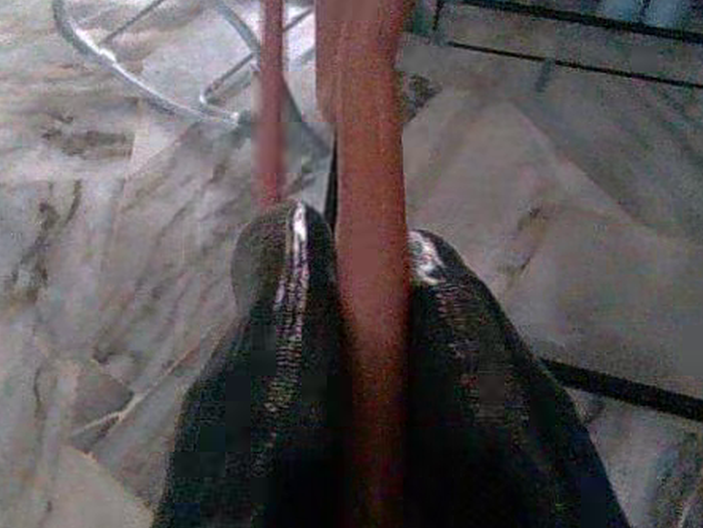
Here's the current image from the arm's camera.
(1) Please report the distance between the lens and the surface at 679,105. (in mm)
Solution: 1151 millimeters.
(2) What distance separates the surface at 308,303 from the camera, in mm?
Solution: 68 millimeters.
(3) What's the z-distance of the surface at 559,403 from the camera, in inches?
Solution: 2.7 inches.
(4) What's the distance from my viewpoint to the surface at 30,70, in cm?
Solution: 114.5 centimeters.
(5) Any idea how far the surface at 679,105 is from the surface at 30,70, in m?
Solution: 1.163 meters.
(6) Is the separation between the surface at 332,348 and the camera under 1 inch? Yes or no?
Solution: No.
